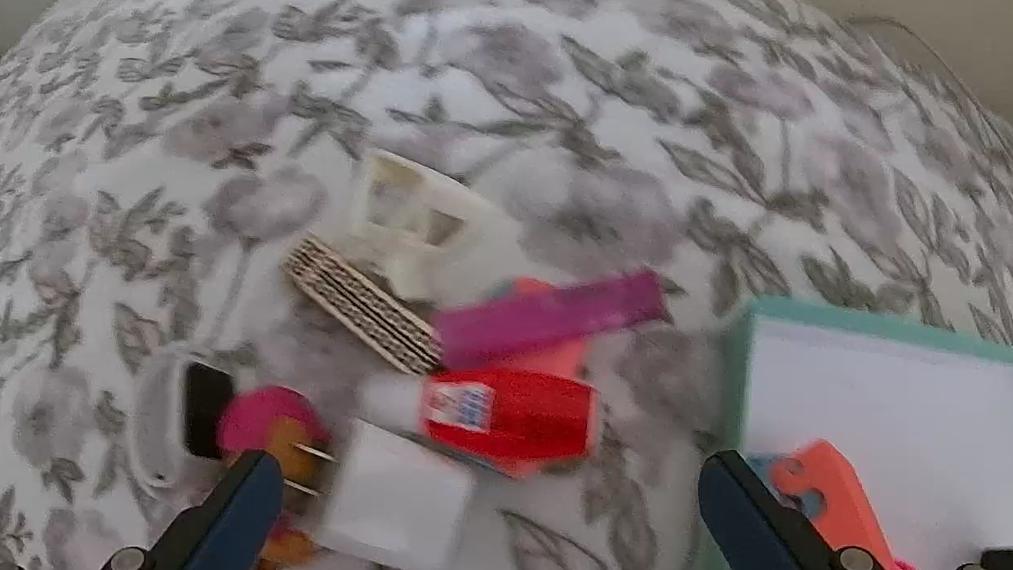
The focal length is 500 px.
To stack the pink doll located at (268, 429) on top of the purple stick located at (547, 313), which way across the picture must the pink doll located at (268, 429) be moved, left or right?
right

If you reflected this image in a mirror held along its bottom edge, would the reflection show the pink doll located at (268, 429) to the right or left of the purple stick located at (547, 313)?
left

With y measured downward from the top of the image, whose center has the lower y number, the purple stick located at (547, 313) or the white charger located at (401, 501)?
the purple stick

